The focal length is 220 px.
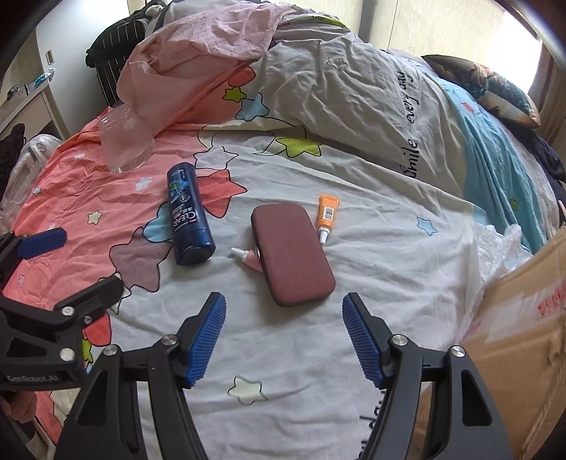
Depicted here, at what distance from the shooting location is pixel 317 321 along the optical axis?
182 mm

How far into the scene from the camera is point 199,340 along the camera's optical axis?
7.7cm

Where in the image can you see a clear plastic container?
[124, 141]

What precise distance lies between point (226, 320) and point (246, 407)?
0.268 feet

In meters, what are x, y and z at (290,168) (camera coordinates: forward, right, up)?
(0.272, 0.009, 0.096)

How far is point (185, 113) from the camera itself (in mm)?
311

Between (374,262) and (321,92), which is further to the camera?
(321,92)

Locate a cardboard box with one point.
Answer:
(513, 335)

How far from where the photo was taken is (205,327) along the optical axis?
86 millimetres

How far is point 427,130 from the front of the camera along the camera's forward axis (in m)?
0.250

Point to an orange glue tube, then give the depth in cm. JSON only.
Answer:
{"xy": [328, 217], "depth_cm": 22.6}

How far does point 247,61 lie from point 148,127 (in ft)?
0.673

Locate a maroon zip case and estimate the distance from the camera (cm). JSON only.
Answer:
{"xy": [291, 253], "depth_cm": 19.5}

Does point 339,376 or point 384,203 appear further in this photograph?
point 384,203

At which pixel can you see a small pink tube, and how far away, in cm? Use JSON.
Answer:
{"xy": [247, 259], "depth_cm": 20.4}

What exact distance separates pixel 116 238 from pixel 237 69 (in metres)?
0.320

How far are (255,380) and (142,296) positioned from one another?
139 millimetres

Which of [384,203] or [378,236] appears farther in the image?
[384,203]

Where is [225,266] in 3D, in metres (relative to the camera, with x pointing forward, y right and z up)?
(0.206, -0.057, -0.024)

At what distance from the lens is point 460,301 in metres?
0.185

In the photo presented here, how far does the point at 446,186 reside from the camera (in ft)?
0.880

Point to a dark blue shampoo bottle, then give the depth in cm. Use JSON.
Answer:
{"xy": [188, 220], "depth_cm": 19.8}

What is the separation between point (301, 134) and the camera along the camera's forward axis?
0.299m
